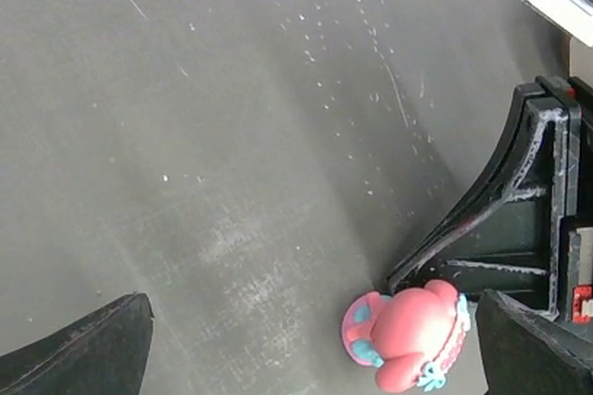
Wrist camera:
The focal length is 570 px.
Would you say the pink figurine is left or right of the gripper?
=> right
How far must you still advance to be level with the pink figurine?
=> 4.7 cm
